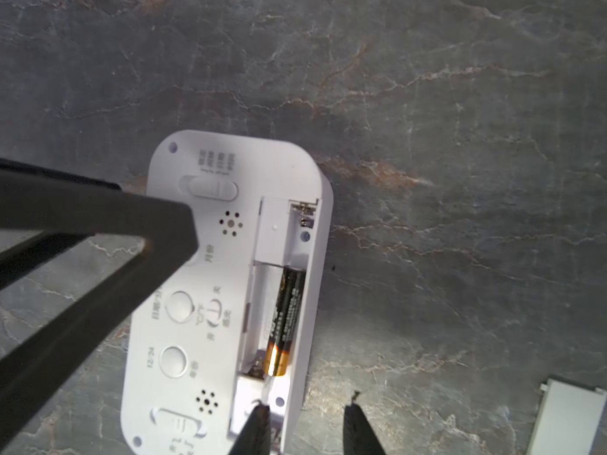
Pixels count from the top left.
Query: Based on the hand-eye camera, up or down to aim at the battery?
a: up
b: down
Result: a
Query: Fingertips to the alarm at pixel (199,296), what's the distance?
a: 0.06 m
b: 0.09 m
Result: a
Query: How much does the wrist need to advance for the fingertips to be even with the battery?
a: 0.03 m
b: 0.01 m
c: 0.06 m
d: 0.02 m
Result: a
